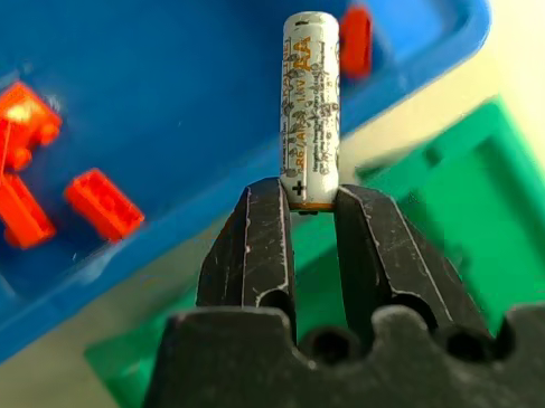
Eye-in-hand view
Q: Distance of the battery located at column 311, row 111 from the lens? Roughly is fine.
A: 0.11 m
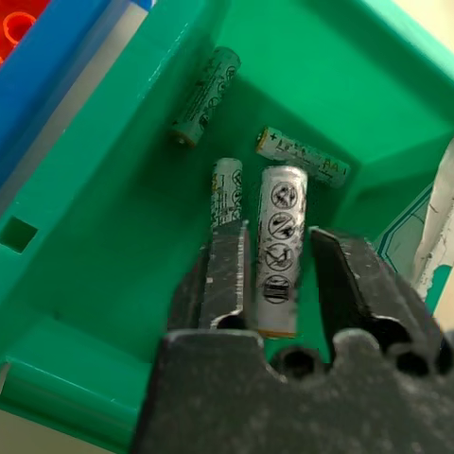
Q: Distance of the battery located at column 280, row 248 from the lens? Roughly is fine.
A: 0.12 m
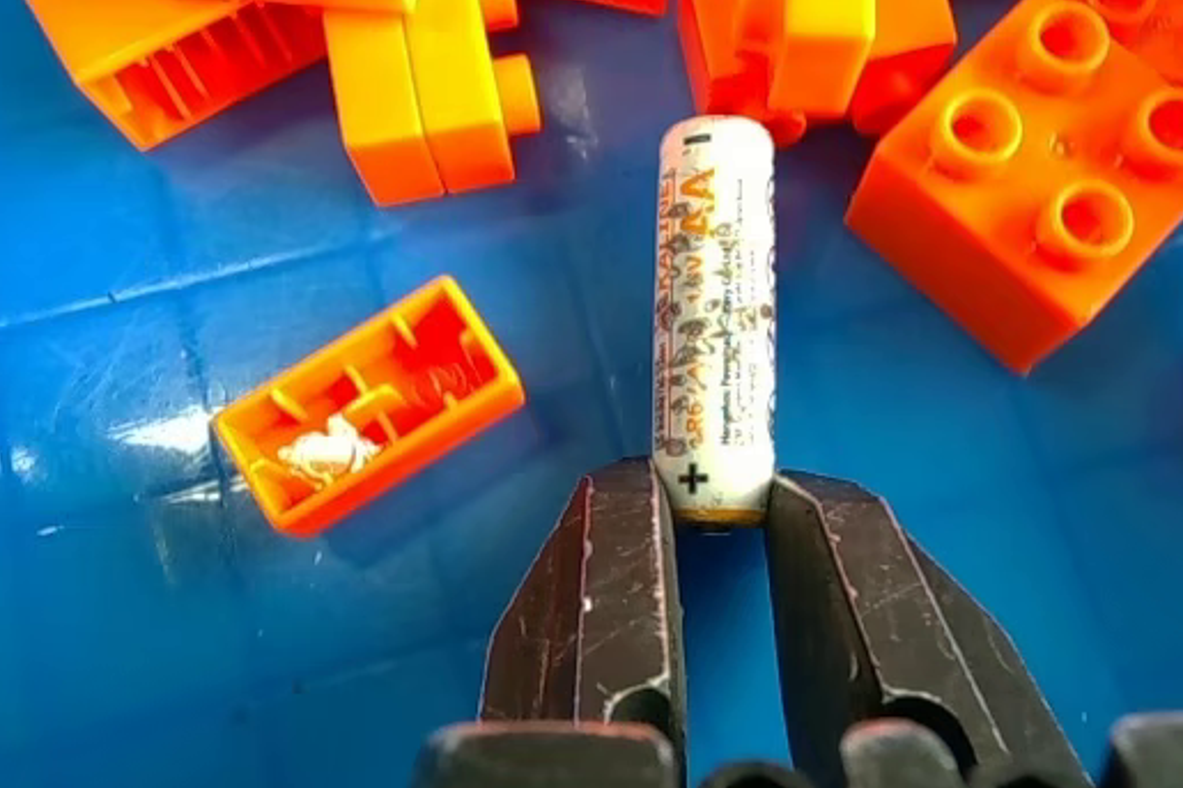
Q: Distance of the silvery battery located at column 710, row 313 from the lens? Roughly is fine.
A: 0.11 m
